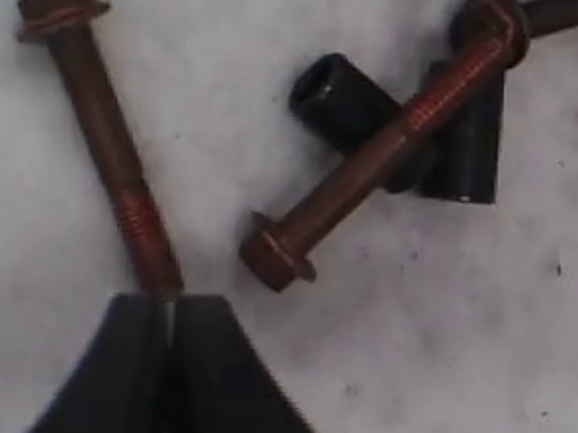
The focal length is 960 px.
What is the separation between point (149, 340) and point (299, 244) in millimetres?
116

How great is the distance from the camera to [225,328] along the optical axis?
0.350ft

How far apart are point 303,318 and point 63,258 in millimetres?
61

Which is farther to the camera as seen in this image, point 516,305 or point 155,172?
point 516,305

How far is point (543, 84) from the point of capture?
0.264 metres

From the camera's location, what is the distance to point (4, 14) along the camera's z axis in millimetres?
196

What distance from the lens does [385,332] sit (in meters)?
0.246

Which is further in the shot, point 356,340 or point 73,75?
point 356,340

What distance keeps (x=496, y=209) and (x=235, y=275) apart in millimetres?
75

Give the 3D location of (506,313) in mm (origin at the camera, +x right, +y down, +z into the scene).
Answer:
(55, 24, 263)

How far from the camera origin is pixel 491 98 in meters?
0.236

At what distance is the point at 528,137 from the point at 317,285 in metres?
0.072

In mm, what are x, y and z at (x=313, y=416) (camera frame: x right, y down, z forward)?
(5, 47, 238)

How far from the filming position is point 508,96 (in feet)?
0.849

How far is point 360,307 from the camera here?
242 millimetres

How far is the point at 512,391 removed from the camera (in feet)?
0.869

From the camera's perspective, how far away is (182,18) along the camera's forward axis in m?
0.215

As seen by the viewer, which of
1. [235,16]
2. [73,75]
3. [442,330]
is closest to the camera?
[73,75]

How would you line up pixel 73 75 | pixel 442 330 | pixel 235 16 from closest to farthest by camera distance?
1. pixel 73 75
2. pixel 235 16
3. pixel 442 330

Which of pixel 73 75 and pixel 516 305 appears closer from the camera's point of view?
pixel 73 75

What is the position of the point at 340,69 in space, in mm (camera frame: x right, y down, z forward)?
(12, -33, 220)

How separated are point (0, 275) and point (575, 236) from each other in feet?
0.502

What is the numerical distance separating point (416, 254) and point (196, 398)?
0.530 ft
